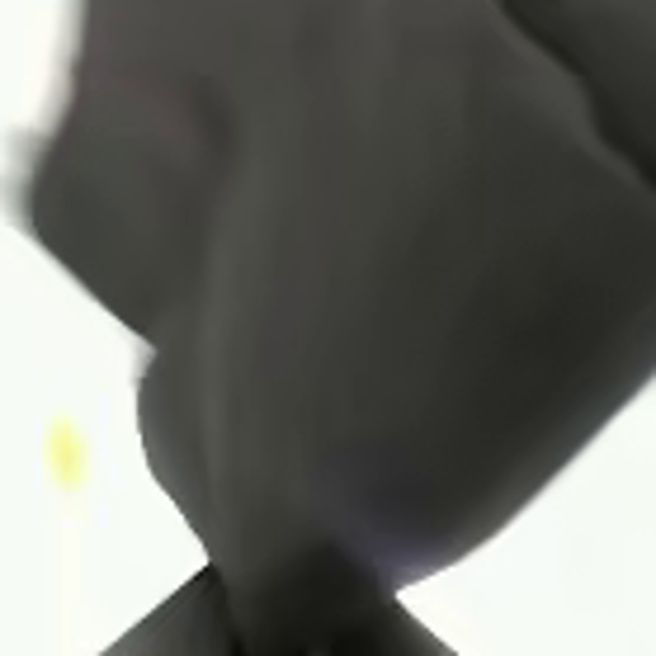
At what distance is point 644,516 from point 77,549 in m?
0.291

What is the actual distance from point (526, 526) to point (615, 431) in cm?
4.1

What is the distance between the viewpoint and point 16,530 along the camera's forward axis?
52.2cm

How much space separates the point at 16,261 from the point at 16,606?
0.182 m

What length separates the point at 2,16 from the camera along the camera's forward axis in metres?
0.447

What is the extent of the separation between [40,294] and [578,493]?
0.887ft

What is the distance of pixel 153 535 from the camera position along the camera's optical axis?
43.8 cm

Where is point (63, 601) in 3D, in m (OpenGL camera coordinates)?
(-0.125, -0.130, -0.502)

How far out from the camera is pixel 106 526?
1.521 feet

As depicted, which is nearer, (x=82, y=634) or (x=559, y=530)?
(x=559, y=530)

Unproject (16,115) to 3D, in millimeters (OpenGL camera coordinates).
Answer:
(-132, 90, -454)

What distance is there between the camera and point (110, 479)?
45.3 centimetres

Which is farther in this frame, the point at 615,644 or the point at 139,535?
the point at 139,535

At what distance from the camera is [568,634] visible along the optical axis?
0.964ft

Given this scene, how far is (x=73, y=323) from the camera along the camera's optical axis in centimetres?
45.2

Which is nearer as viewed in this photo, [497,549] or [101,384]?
[497,549]

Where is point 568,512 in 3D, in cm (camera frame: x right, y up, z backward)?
(6.3, -4.8, -28.7)

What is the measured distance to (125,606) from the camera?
18.31 inches

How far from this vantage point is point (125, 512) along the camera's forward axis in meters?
0.451

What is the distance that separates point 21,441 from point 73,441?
4.7 centimetres

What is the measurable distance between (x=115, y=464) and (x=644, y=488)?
0.802 ft
